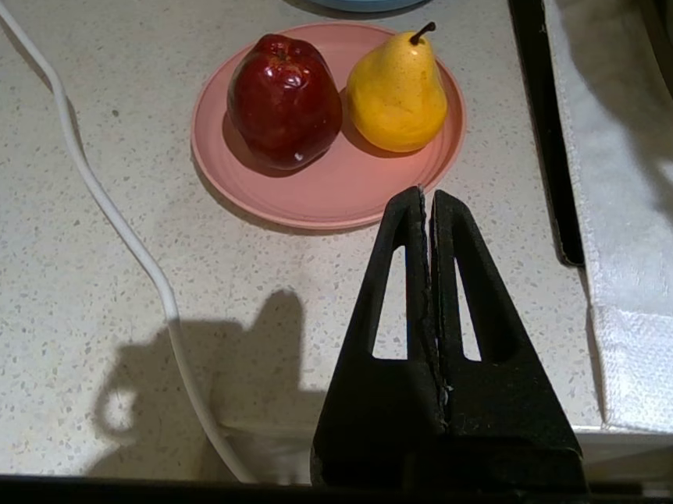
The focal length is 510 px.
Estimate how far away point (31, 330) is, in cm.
29.5
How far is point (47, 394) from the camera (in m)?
0.28
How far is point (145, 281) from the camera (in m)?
0.31
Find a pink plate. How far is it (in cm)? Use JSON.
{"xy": [329, 196], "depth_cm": 34.0}
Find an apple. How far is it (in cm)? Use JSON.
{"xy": [285, 103], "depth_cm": 30.6}
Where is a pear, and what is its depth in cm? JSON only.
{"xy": [396, 95], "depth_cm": 32.1}
